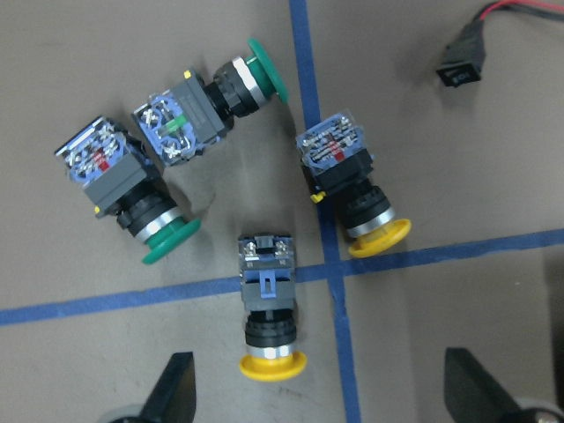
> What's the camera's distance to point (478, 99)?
Depth: 9.8 in.
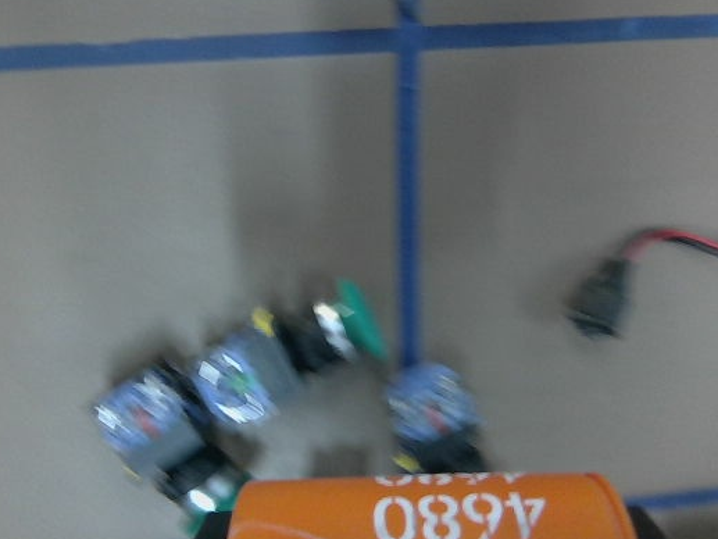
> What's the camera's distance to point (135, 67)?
Depth: 11.3 in.
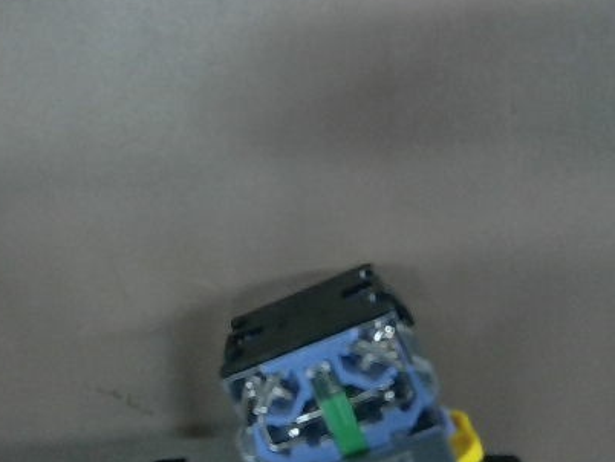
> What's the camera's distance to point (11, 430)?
Depth: 6.1 in.
